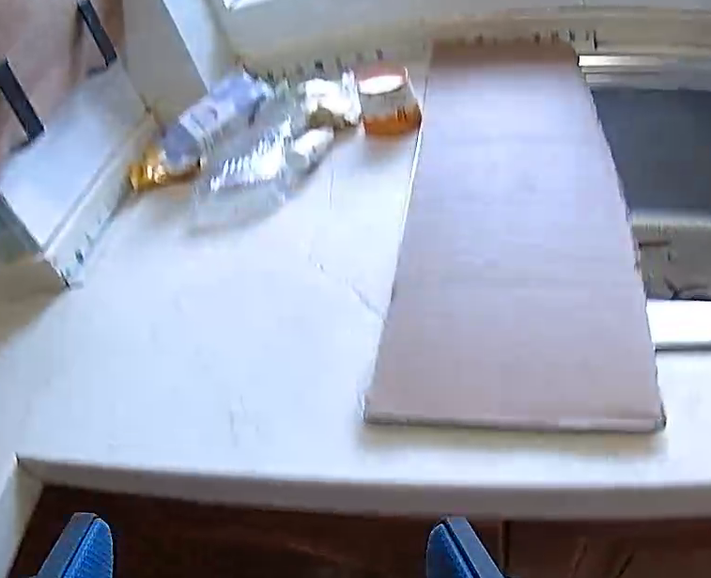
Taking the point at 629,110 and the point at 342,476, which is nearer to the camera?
the point at 342,476

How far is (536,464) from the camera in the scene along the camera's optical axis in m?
0.339

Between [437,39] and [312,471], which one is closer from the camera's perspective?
[312,471]

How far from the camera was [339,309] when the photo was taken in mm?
464

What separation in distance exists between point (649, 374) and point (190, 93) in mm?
689

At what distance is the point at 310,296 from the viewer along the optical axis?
19.00 inches

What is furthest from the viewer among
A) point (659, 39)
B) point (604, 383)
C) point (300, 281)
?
point (659, 39)

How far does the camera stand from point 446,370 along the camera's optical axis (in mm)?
393

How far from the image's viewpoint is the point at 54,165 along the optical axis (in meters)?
0.596

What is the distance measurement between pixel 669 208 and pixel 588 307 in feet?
1.862

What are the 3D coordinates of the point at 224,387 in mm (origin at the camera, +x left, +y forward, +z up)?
(101, 435, -76)

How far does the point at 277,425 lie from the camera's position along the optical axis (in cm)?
40.2

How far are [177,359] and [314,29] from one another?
57.7 cm

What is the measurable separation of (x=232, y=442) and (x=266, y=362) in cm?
7.1

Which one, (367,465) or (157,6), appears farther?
(157,6)

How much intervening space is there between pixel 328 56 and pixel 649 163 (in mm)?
508

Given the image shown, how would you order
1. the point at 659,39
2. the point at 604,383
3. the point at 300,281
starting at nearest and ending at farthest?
1. the point at 604,383
2. the point at 300,281
3. the point at 659,39

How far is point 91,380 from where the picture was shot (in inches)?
18.81

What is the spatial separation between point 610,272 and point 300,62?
61.5cm

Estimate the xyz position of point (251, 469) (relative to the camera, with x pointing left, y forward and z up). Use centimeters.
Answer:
(7.1, 38.3, -12.4)

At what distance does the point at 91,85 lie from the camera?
0.659 m

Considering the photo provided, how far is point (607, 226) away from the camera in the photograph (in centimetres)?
45.2

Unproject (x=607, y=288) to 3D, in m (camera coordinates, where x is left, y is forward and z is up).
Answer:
(-0.190, 0.408, 0.006)
